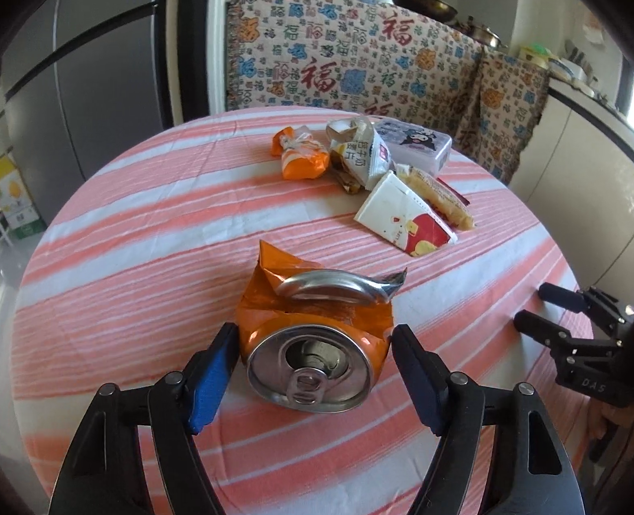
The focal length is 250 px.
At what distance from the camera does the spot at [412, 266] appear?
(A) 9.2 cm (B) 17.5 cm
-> (B)
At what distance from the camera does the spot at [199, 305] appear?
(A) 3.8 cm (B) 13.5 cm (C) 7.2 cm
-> (B)
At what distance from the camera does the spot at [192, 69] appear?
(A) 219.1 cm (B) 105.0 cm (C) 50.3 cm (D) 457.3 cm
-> (C)
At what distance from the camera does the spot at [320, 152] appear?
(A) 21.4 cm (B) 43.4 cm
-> (A)
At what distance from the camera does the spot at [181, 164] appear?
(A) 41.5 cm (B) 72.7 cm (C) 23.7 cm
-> (C)
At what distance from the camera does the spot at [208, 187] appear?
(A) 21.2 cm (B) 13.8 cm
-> (A)
